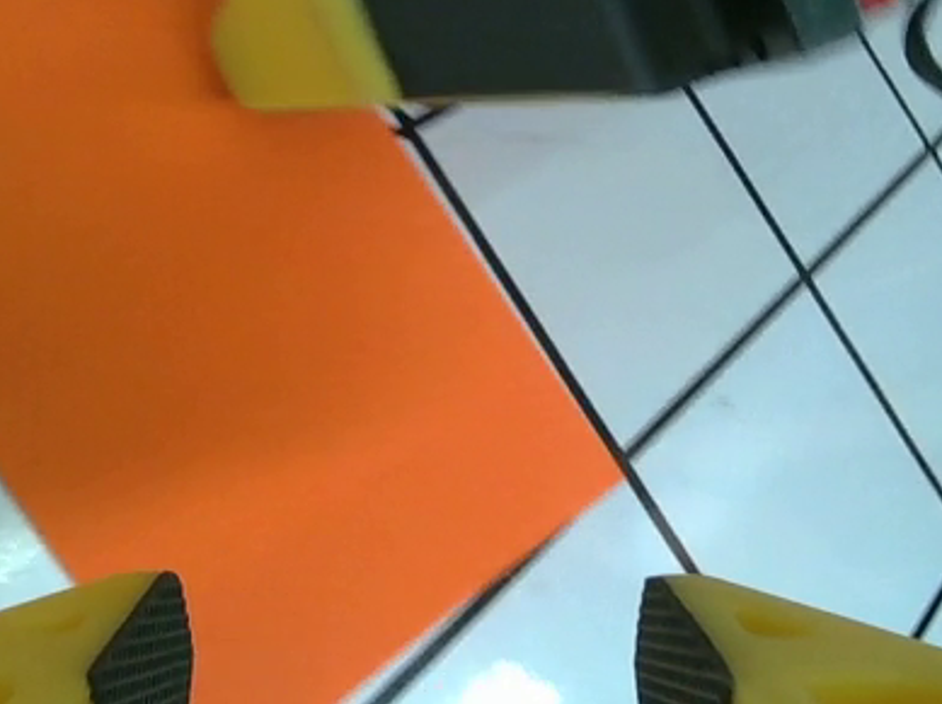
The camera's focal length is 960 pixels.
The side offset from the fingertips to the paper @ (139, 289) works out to 2 inches to the left.
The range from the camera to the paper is 8 inches.
